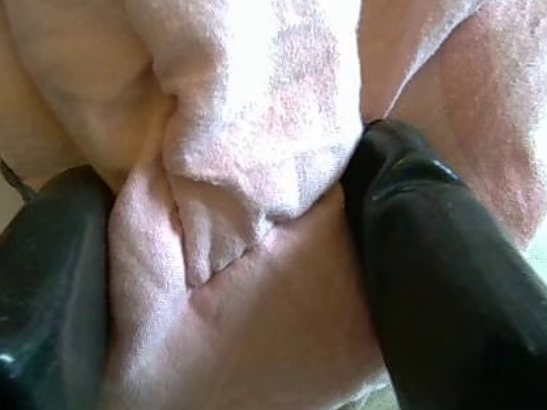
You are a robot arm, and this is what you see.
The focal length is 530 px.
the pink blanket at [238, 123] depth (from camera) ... 2.9 in
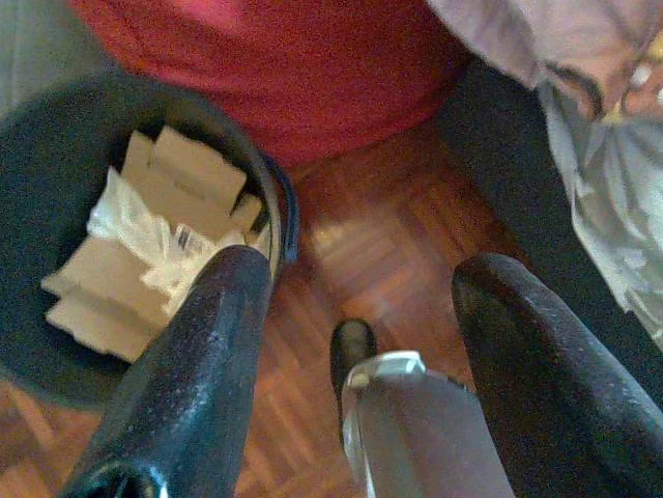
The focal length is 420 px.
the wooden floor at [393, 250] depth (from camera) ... 25.1 in
